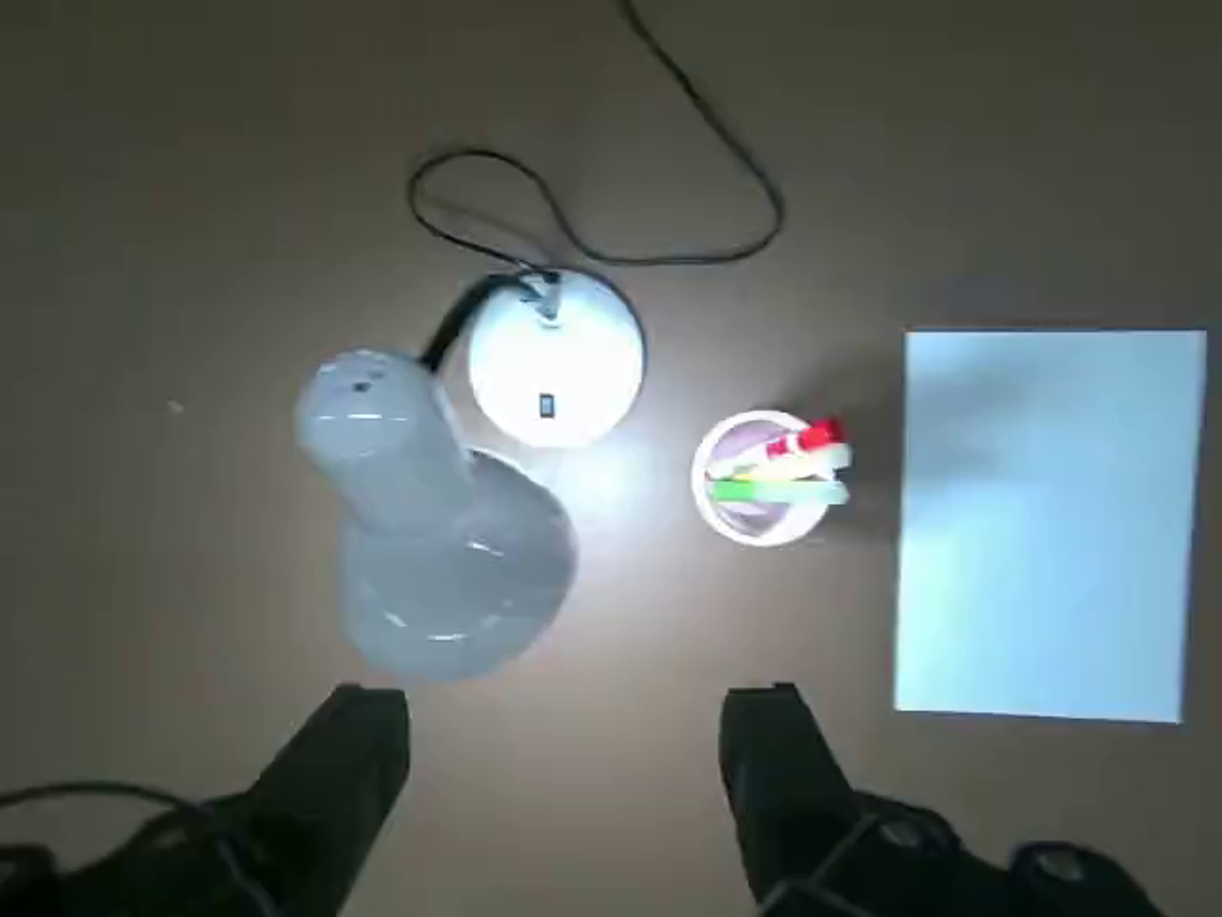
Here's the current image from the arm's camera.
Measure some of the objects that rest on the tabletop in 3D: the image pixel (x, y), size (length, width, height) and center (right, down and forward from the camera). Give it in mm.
1. white cup: [749, 524]; [91, 82, 86]; [100, 13, 535] mm

